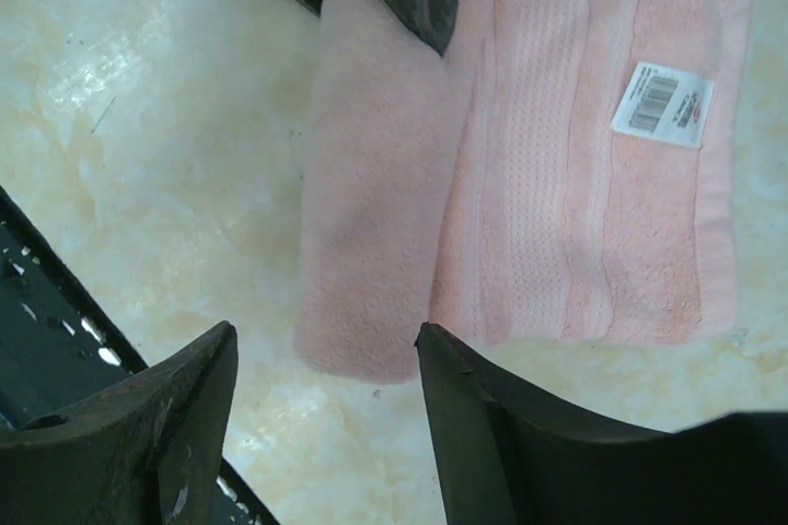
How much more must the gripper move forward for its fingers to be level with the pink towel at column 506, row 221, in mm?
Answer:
78 mm.
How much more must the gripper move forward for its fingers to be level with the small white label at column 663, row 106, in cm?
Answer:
11.8 cm.
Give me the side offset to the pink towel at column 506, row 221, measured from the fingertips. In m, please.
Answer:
0.080 m to the right.
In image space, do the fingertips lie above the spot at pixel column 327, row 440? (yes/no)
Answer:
Yes.
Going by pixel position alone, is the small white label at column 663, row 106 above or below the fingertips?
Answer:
Above.
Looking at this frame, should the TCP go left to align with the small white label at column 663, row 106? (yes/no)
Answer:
No.
